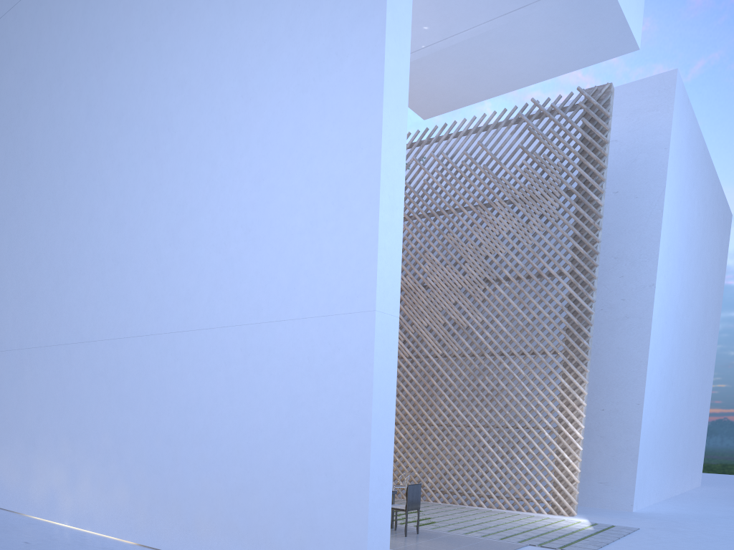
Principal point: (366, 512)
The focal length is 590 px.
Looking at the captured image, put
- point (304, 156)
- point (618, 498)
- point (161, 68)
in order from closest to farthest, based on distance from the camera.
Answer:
1. point (304, 156)
2. point (161, 68)
3. point (618, 498)

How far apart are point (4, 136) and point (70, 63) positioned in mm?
1080

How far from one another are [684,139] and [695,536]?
472cm

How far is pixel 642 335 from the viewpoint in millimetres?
6500

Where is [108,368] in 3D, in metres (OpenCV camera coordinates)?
(-1.78, -0.99, 4.06)

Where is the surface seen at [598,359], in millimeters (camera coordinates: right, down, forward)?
(2674, -1755, 6801)

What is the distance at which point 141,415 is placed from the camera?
3.88 meters

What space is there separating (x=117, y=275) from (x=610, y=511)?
5.44 m

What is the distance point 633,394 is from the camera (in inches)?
260

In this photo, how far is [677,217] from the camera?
679 centimetres

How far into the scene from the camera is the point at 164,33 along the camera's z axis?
11.1ft

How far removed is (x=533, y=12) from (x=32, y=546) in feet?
17.3

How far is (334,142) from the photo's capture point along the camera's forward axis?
2735 millimetres

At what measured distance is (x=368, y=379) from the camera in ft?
9.01

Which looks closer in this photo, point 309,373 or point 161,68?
point 309,373

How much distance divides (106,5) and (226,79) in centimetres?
138

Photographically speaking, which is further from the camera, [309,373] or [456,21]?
[456,21]

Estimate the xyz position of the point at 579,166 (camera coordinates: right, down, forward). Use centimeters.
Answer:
(210, -342, 583)

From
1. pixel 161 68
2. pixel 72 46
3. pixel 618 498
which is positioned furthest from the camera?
pixel 618 498

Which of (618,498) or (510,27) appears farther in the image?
(618,498)

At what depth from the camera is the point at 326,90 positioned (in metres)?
2.73

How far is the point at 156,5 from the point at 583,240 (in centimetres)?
412

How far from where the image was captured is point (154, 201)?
3583mm
